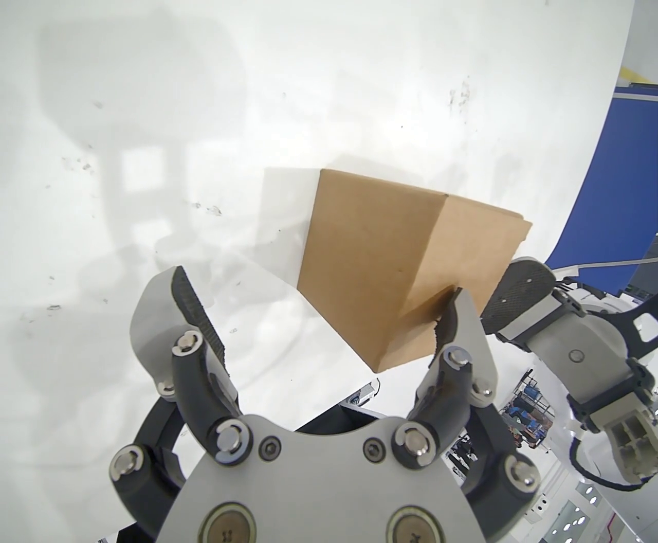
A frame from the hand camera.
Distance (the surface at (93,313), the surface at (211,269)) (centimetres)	5.7
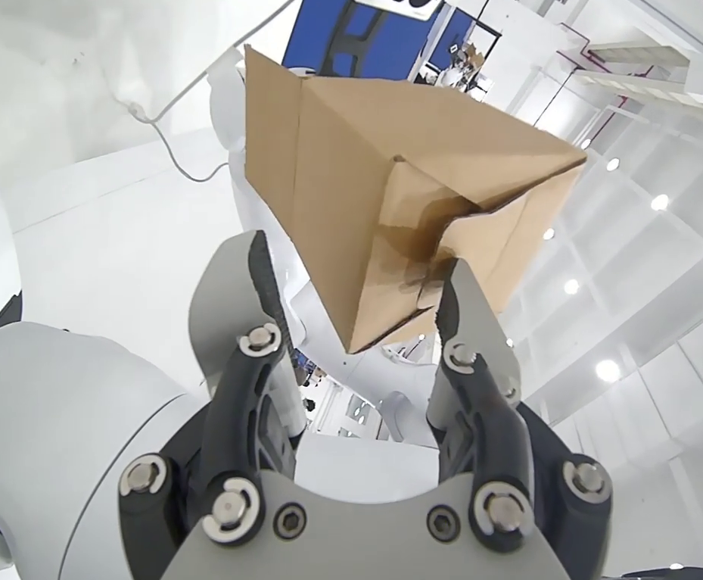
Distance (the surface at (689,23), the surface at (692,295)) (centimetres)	346.6
